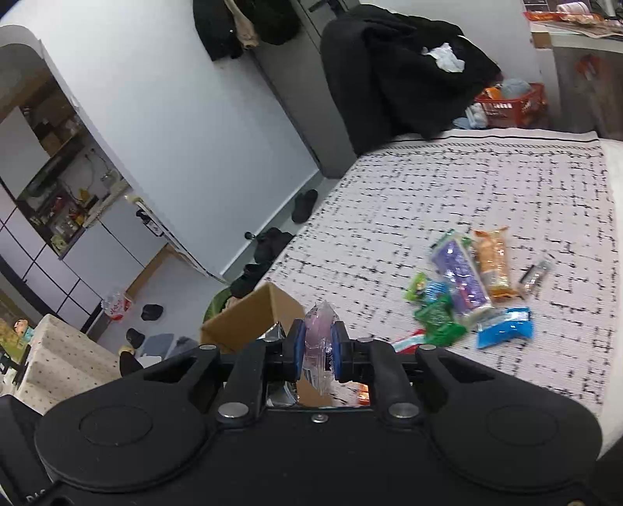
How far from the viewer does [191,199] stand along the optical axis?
131.7cm

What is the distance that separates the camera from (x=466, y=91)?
60.1 centimetres

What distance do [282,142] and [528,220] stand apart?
1483 millimetres

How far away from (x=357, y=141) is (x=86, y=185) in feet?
8.873

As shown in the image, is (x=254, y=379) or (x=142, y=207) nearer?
(x=254, y=379)

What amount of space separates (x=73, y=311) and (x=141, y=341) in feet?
4.806

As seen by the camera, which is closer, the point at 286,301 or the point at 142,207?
the point at 286,301

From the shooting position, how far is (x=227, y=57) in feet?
4.039

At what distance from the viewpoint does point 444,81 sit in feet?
1.920

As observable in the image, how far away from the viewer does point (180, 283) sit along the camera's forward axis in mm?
1837

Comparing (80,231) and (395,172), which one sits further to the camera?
(80,231)

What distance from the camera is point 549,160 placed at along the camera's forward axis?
1.249ft

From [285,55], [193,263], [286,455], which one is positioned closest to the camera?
[286,455]

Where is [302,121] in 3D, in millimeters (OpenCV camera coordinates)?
(-103, -783, 1563)

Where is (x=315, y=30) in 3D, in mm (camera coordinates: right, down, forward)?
(-21, -1003, 1004)

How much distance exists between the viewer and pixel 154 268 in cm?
225.9

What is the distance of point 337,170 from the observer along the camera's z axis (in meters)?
1.715

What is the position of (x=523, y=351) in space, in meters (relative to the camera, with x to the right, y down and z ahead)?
(0.214, 0.100, 0.240)

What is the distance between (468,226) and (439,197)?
0.100 m

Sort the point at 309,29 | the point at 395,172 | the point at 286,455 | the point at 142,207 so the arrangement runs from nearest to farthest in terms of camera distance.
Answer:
1. the point at 286,455
2. the point at 395,172
3. the point at 309,29
4. the point at 142,207

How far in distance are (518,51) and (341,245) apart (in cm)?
86.6

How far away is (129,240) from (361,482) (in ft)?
8.642

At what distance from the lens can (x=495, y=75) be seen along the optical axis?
0.587m
